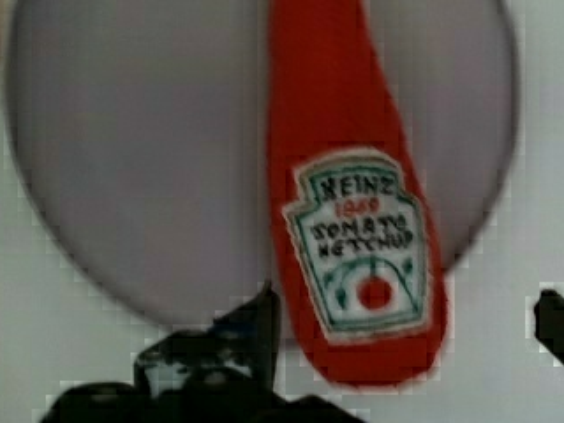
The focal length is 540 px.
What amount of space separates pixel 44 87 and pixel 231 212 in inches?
4.23

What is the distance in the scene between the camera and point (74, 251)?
0.891ft

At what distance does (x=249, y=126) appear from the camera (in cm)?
26.7

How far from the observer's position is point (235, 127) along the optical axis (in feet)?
0.876

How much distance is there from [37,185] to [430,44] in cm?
20.3

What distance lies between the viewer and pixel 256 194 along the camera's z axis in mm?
268

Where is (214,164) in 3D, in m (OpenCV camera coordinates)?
(-0.033, -0.023, 0.268)

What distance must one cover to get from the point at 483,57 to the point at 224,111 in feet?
0.423

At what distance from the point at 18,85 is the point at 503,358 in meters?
0.270

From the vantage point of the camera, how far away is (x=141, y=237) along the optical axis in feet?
0.886

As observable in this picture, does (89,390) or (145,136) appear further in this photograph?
(145,136)

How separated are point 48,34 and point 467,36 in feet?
0.660

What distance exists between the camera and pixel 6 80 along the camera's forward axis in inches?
10.60

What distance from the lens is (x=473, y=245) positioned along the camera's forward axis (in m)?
0.266

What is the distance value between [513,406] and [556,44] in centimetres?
17.7

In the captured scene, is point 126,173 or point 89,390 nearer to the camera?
point 89,390

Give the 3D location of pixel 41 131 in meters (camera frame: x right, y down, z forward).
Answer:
(-0.116, -0.039, 0.268)

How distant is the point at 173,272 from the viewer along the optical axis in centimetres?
26.9

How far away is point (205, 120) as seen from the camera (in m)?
0.267

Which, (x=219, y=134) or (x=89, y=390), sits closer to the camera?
(x=89, y=390)

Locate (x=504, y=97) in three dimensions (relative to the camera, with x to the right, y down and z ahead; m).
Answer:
(0.110, -0.056, 0.265)
